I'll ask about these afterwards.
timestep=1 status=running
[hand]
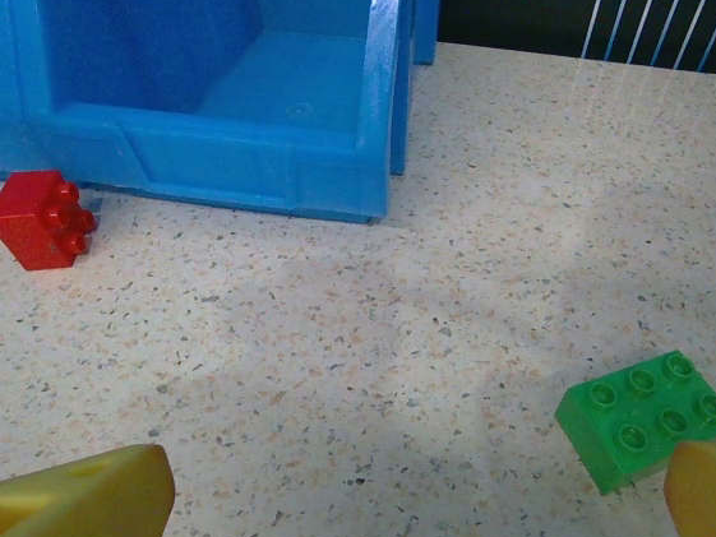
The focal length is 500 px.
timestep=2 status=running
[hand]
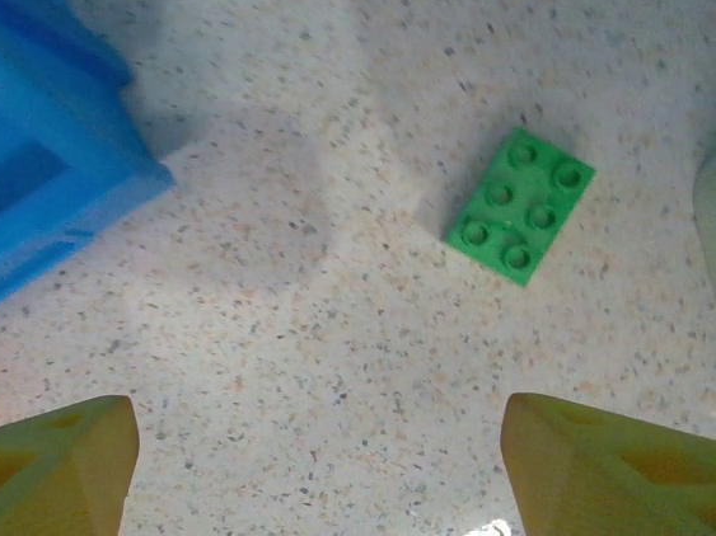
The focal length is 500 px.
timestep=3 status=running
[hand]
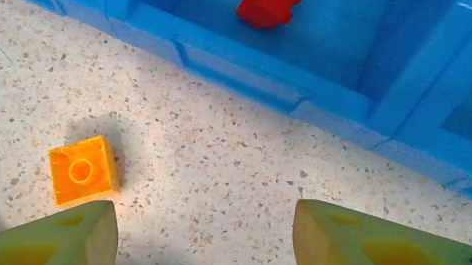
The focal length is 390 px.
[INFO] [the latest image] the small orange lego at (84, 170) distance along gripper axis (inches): 4.0
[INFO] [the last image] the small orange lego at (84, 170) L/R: left
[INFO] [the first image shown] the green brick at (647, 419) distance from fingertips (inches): 4.1
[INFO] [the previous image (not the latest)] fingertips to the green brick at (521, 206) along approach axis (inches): 3.7
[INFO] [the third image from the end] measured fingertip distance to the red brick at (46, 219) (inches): 7.9
